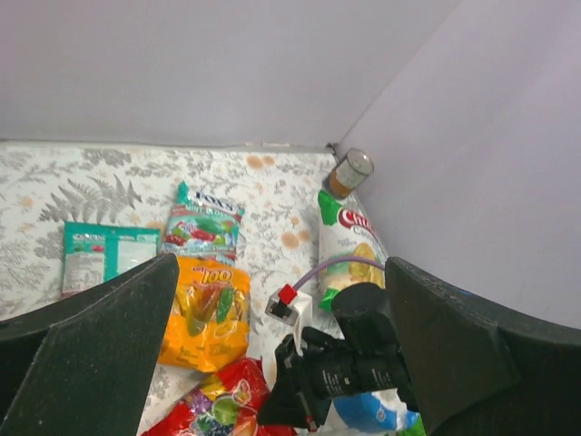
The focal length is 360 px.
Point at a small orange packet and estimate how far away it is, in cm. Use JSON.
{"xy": [209, 324], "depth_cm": 51.5}
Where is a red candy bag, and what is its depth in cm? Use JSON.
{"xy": [222, 408], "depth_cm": 45.3}
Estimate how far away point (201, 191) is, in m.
0.68
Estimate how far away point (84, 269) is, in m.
0.50
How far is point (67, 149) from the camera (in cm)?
61.1
